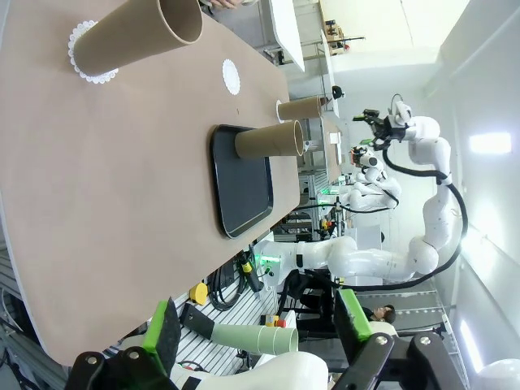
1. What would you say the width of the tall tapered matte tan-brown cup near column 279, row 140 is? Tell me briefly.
0.068 meters
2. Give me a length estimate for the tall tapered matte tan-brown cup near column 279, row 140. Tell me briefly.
I'd guess 0.168 meters.
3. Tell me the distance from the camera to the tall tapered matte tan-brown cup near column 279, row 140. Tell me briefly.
The depth is 0.672 meters.
